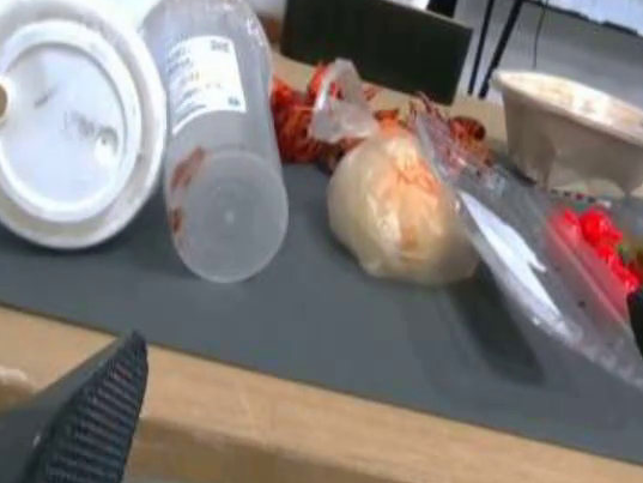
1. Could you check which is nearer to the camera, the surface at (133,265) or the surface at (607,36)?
The surface at (133,265)
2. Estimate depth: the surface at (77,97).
24.5 cm
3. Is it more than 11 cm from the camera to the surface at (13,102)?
Yes
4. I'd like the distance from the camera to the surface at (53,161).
24.5 cm
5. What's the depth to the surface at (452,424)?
24.0 cm
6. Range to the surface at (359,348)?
26.4 cm
